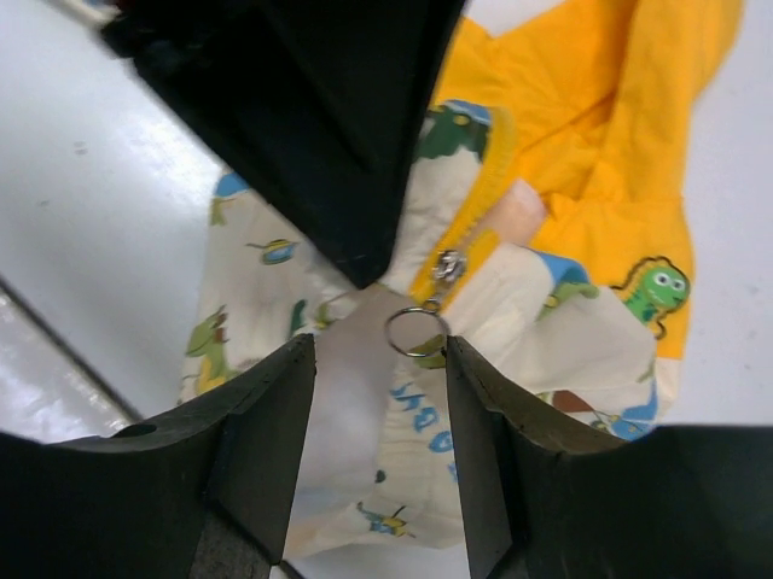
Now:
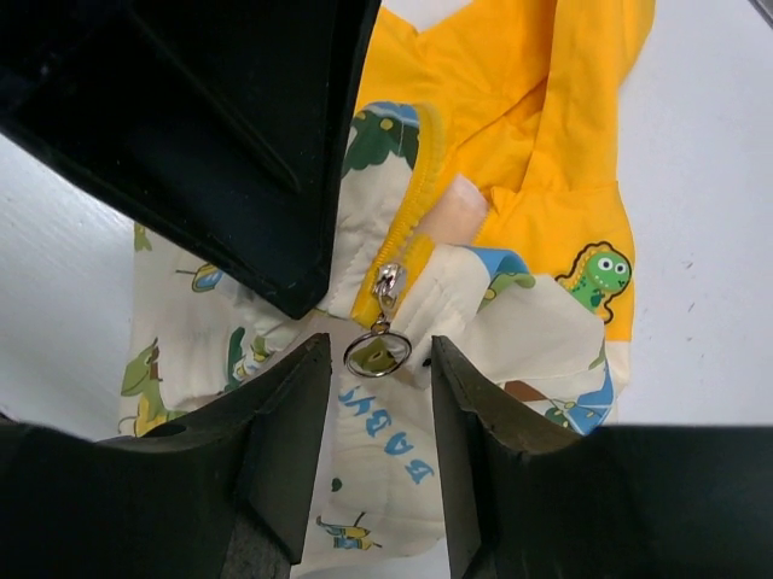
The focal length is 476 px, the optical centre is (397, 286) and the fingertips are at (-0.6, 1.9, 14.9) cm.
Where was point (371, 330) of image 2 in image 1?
[422, 308]
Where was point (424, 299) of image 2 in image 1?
[482, 290]
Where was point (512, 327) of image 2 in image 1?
[567, 335]
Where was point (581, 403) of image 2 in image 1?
[625, 417]
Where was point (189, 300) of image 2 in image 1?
[256, 272]
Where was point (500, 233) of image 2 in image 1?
[556, 239]
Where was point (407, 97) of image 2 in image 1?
[476, 98]
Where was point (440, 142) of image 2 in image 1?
[509, 142]
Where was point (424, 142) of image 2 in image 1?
[495, 140]
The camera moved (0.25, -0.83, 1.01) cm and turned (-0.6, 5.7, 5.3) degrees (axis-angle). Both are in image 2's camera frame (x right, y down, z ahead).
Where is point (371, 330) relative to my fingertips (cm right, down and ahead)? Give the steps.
In image 1: (422, 308)
Lens distortion: small
Corrected for the turn = (422, 308) rotated by (0.6, -5.7, -5.3) degrees = (376, 303)
Parallax in y = 303 - 330 = -27 px
Pixels from centre = 303 - 286 = 17 px
Depth = (focal length * move down - pixels from centre * move ahead) / parallax = (476 * (-0.83) - 17 * 1.01) / (-27) = (-395.08 - 17.17) / (-27) = -412.25 / (-27) = 15.3 cm
Right of the camera = (x - centre x) * depth / focal length = (371 - 397) * 15.3 / 476 = -0.8 cm
Down from the camera = (y - centre y) * depth / focal length = (330 - 286) * 15.3 / 476 = 1.4 cm
From the fingertips = (right, down, depth) - fingertips = (-0.8, 1.4, 15.3) - (-0.6, 1.9, 14.9) = (-0.2, -0.5, 0.4) cm
Between the fingers? maybe
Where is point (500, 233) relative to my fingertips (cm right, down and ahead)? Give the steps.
In image 1: (556, 239)
Lens distortion: small
Corrected for the turn = (556, 239) rotated by (0.6, -5.7, -5.3) degrees = (500, 223)
Parallax in y = 223 - 233 = -10 px
Pixels from centre = 223 - 286 = -63 px
Depth = (focal length * move down - pixels from centre * move ahead) / parallax = (476 * (-0.83) - (-63) * 1.01) / (-10) = (-395.08 - (-63.63)) / (-10) = -331.45 / (-10) = 33.1 cm
Right of the camera = (x - centre x) * depth / focal length = (500 - 397) * 33.1 / 476 = 7.2 cm
Down from the camera = (y - centre y) * depth / focal length = (233 - 286) * 33.1 / 476 = -3.7 cm
From the fingertips = (right, down, depth) - fingertips = (7.2, -3.7, 33.1) - (-0.6, 1.9, 14.9) = (7.8, -5.6, 18.2) cm
Between the fingers? no
